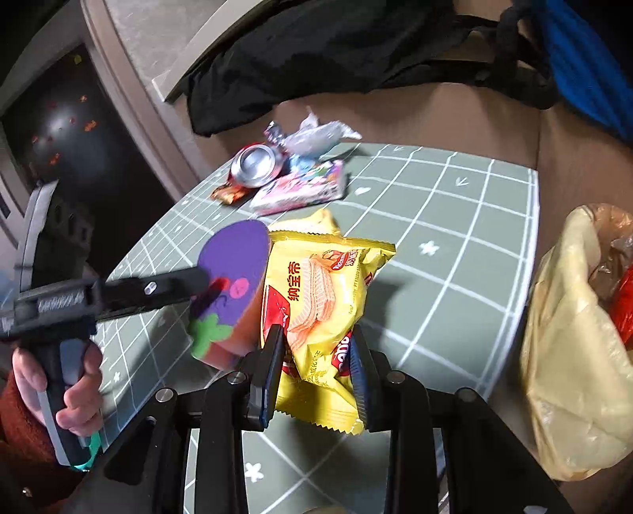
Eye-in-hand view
In this image, is the spot at pixel (215, 358) over 0.3 meters away from the camera?
no

Need to know the nearer one: the spot at pixel (324, 314) or the spot at pixel (254, 167).
spot at pixel (324, 314)

Is the gap between the camera and the spot at pixel (366, 393) smaller than 0.04 meters?
no

camera to the spot at pixel (226, 161) distance pls
(Unit: meters)
0.679

